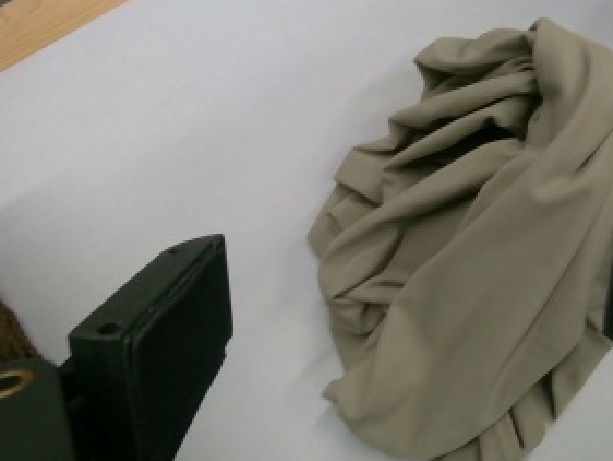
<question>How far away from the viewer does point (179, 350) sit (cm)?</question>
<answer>7.7 cm</answer>
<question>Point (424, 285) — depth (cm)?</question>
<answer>20.2 cm</answer>
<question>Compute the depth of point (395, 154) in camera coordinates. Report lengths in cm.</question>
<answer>28.1 cm</answer>
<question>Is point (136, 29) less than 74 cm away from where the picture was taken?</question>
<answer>yes</answer>
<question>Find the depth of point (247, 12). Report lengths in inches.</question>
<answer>15.2 in</answer>
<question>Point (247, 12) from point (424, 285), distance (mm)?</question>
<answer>288 mm</answer>
